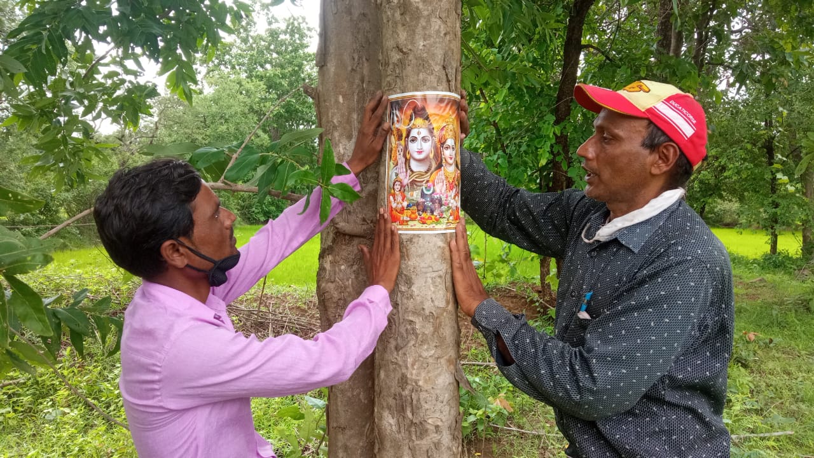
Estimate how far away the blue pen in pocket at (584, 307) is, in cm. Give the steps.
Edge pixels: (586, 292), (584, 319)
Actual size ≈ 8.3 cm
Apparent size = √((586 - 584)² + (319 - 292)²) = 27 px
Focal length ≈ 490 px
Distance from the camera = focal length · actual size / apparent size = 490 · 8.3 / 27 = 150.6 cm
